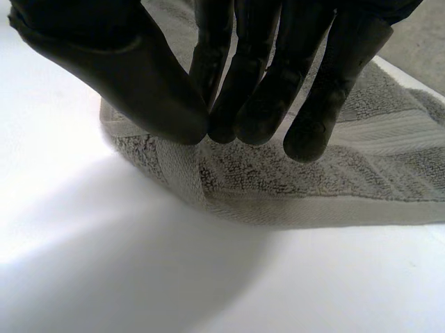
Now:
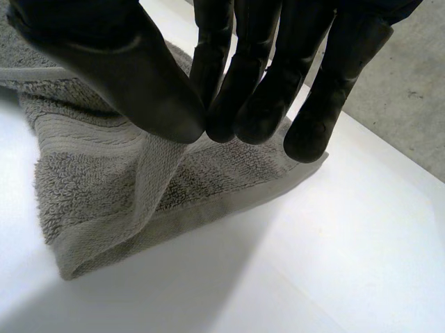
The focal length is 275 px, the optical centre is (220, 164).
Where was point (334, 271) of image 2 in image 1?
out of view
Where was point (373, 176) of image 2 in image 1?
out of view
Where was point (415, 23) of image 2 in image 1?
out of view
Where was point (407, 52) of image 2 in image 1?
out of view
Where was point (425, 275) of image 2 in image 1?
out of view
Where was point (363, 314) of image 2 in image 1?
out of view
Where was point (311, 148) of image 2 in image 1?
on the gripper
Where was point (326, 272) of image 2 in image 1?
out of view
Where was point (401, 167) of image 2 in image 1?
out of view
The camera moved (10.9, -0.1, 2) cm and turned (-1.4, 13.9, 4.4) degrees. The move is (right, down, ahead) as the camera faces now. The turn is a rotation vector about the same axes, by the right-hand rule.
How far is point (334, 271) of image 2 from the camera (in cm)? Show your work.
In image 1: out of view, so can't triangulate
Estimated depth ≈ 21.2 cm
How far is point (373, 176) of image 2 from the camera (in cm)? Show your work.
In image 1: out of view, so can't triangulate
Estimated depth ≈ 39.2 cm
